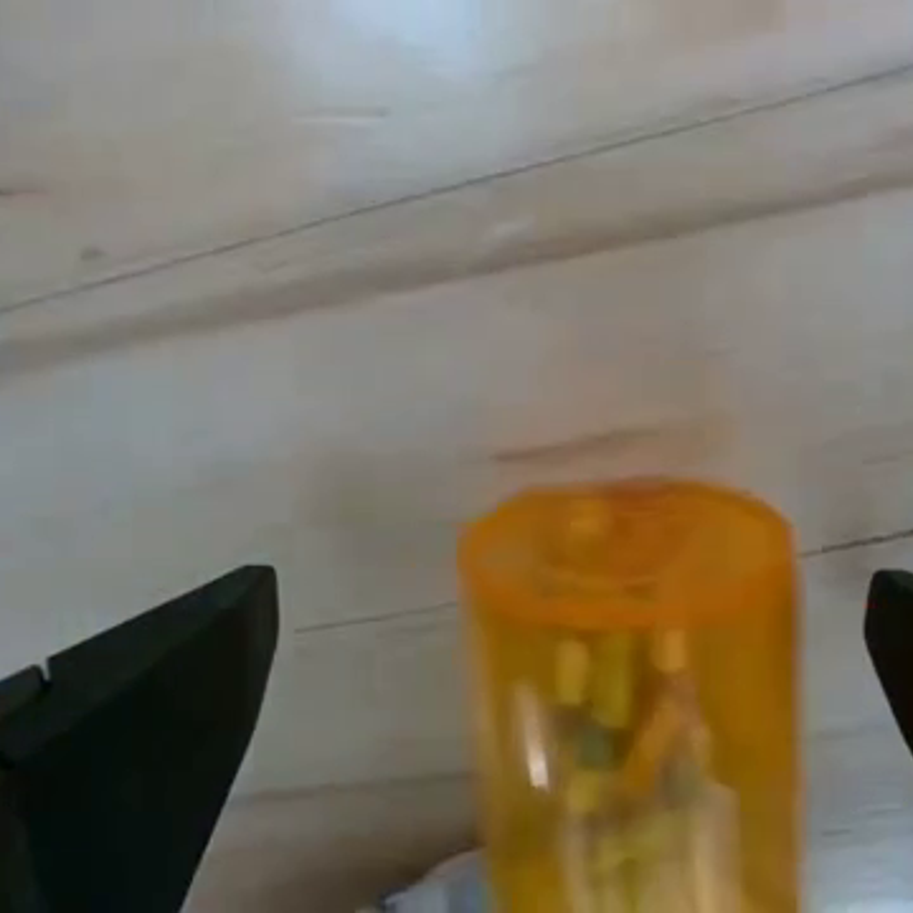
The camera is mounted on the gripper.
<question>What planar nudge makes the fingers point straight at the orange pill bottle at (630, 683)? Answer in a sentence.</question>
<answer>The alignment correction needed for the orange pill bottle at (630, 683) in the gripper's own frame is 0.007 m right and 0.011 m down.</answer>
